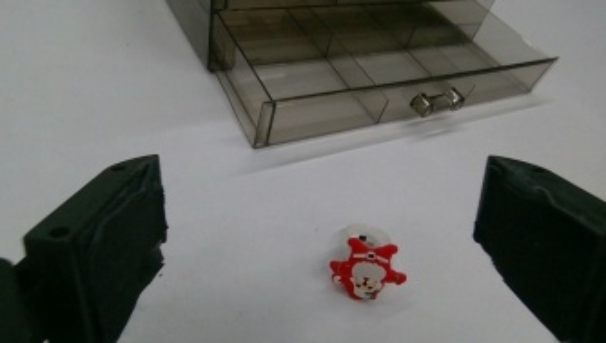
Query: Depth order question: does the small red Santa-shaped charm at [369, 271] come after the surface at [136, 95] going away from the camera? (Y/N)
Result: N
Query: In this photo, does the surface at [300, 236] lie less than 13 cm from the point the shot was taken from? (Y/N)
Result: N
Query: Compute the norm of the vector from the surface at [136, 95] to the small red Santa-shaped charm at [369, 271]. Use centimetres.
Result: 15 cm
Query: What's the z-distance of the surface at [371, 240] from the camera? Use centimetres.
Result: 16 cm
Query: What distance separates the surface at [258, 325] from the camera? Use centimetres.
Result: 14 cm
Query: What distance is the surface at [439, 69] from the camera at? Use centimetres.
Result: 29 cm
